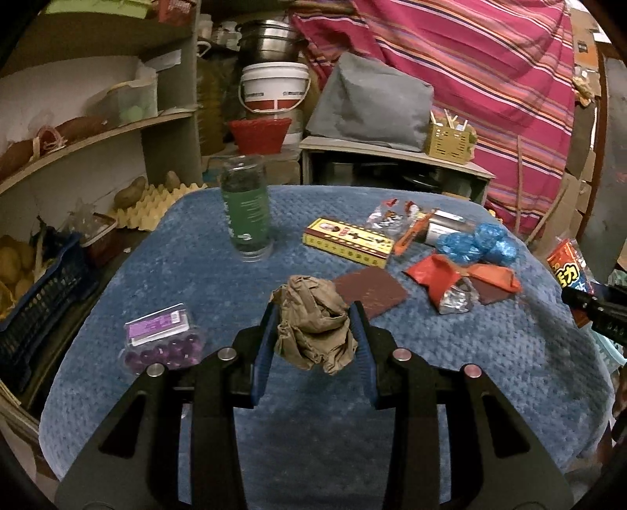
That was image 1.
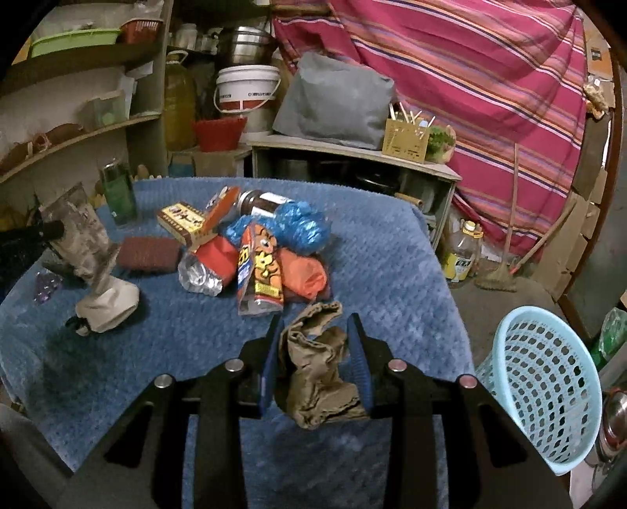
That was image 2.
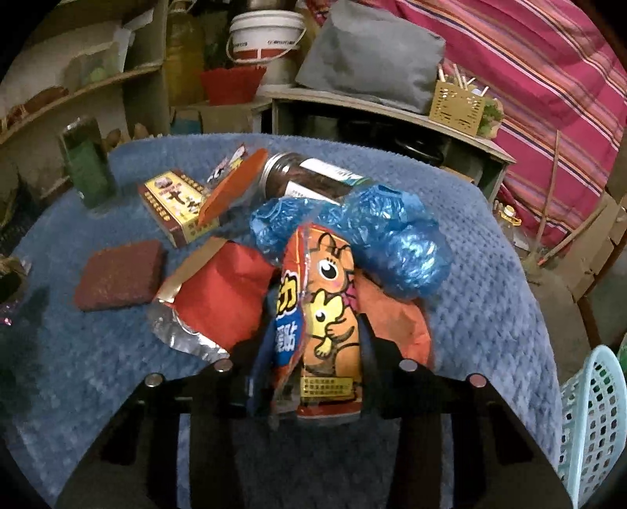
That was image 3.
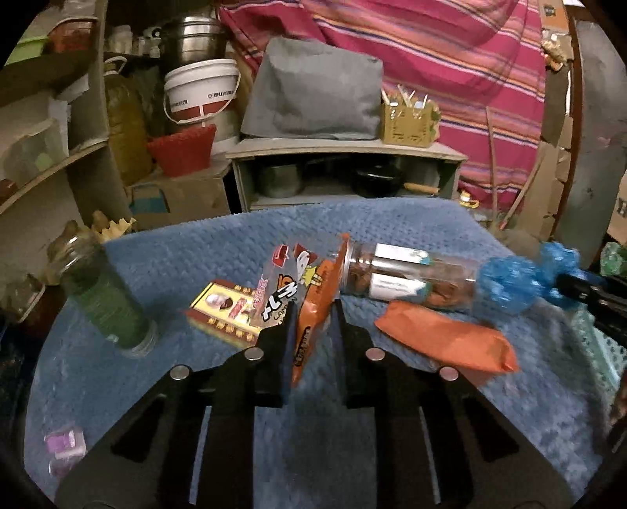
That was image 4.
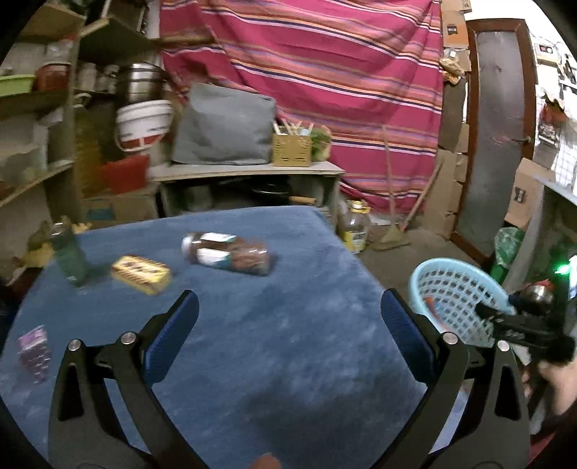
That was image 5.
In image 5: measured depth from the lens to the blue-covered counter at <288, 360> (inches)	8.7
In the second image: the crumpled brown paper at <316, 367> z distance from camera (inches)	3.7
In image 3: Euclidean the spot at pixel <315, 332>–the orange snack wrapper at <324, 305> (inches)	0.5
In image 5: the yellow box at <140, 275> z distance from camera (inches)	12.1
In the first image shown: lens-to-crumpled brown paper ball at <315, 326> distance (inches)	3.9
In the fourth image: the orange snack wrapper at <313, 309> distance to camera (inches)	4.6
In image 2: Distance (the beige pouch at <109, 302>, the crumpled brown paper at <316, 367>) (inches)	9.2
